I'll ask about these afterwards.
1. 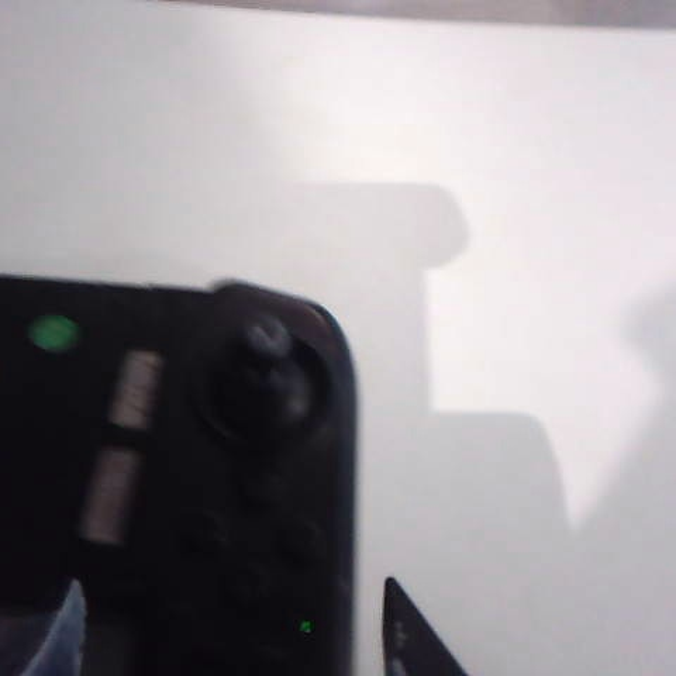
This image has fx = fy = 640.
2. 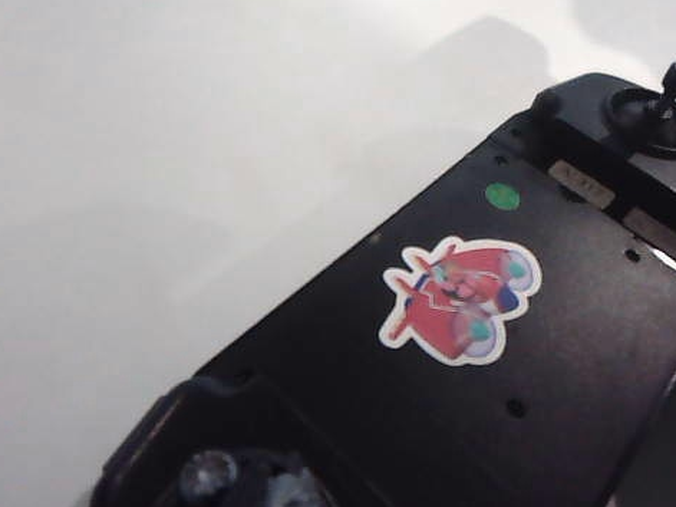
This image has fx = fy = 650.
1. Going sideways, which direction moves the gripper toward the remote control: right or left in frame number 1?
left
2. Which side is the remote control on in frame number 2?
right
